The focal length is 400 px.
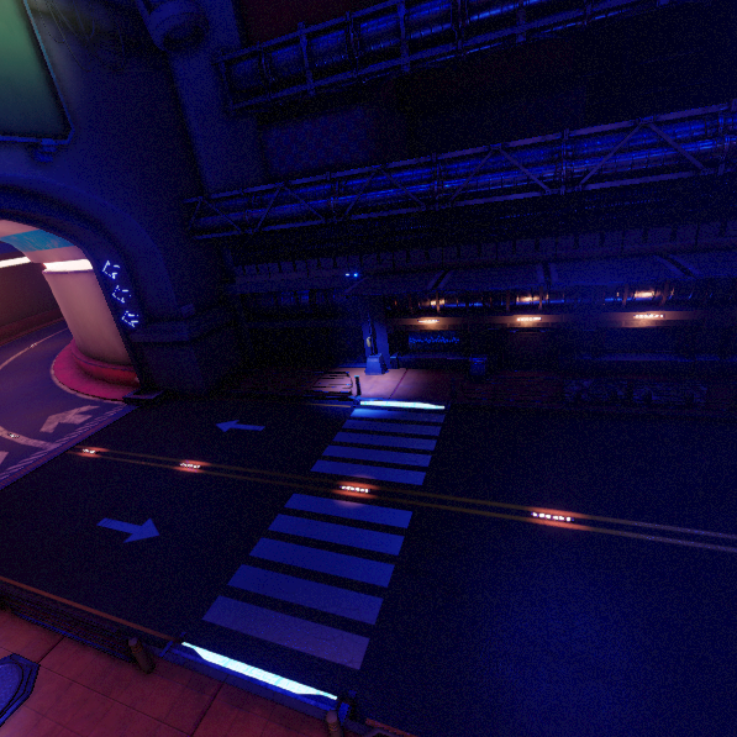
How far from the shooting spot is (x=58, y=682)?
9.17 metres

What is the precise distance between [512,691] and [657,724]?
8.30 feet

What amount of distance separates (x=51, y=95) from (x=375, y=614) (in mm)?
21699

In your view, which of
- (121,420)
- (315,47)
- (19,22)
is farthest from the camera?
(121,420)

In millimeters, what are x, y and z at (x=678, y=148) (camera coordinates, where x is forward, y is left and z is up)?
(14127, -10907, 7716)

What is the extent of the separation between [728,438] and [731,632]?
831cm

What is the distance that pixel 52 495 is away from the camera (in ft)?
54.1

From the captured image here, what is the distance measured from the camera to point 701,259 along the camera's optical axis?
1455cm

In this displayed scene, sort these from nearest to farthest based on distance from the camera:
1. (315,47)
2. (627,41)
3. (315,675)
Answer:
1. (315,675)
2. (315,47)
3. (627,41)

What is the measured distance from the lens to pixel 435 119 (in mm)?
27204

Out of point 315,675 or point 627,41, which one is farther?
point 627,41

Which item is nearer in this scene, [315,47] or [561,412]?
[561,412]

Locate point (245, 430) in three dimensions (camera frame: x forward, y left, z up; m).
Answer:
(19.43, 6.10, -3.07)

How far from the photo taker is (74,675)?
9.26 meters

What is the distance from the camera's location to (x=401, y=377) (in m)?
22.2

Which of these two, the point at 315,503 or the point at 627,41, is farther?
the point at 627,41

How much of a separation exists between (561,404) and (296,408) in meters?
12.8

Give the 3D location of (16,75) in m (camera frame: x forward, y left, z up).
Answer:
(14.45, 12.72, 10.56)

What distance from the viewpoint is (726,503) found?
38.3 feet

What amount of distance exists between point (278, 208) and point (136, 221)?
22.9 feet

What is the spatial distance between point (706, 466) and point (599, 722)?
9.62 m

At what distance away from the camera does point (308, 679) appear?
871 centimetres

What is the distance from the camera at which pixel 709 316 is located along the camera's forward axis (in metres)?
17.1
